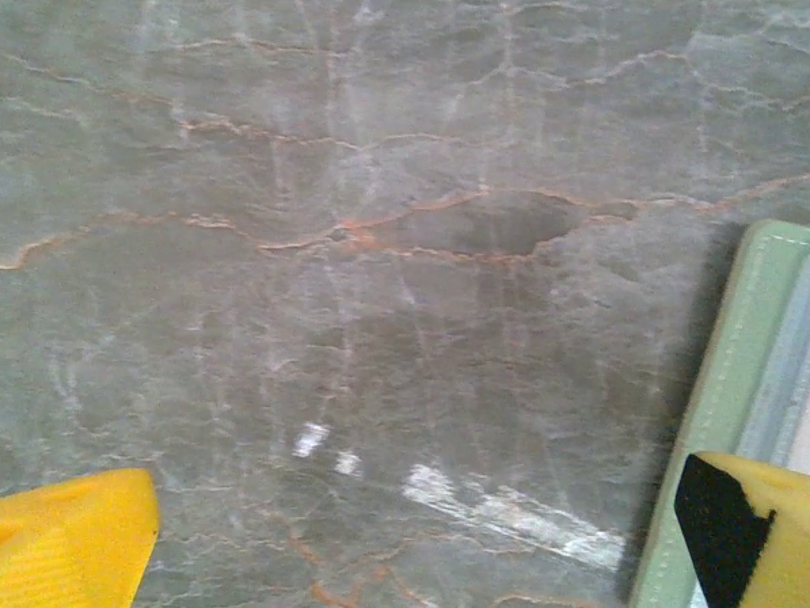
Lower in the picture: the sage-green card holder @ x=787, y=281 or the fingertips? the fingertips
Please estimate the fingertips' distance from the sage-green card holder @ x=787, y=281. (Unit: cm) 9.4
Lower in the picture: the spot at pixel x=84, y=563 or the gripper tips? the spot at pixel x=84, y=563
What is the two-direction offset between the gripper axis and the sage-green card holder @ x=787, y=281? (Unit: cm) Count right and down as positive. 8.3, -2.1
